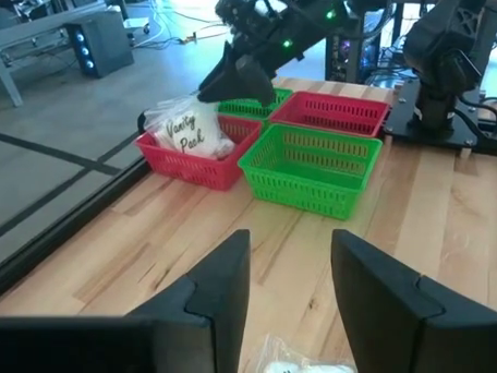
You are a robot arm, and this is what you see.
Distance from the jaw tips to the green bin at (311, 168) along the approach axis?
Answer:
about 15.1in
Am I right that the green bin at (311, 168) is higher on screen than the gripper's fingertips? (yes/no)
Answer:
yes
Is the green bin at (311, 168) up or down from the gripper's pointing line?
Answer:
down
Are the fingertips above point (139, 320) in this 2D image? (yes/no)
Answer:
yes
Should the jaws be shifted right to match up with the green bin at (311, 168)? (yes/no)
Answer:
yes
